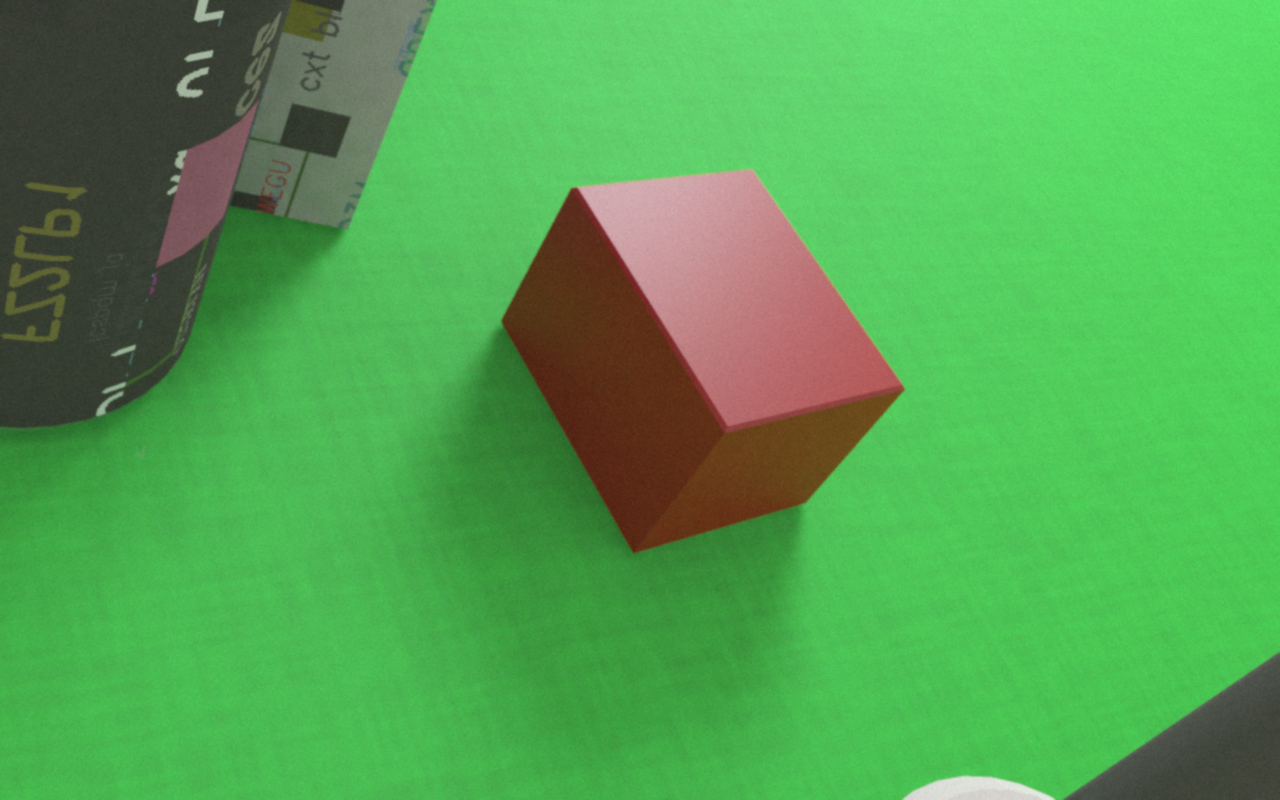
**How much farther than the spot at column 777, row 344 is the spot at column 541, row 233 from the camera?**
by 5.8 centimeters

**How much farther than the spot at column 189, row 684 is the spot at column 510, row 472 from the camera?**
by 5.5 centimeters

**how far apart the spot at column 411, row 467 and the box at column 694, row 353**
Straight line: 6.0 centimeters.

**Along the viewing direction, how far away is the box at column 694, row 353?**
The box at column 694, row 353 sits about 27.6 centimeters away.

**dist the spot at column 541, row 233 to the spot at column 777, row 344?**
Estimated: 8.1 centimeters.

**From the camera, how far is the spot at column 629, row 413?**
28.9 centimeters from the camera.

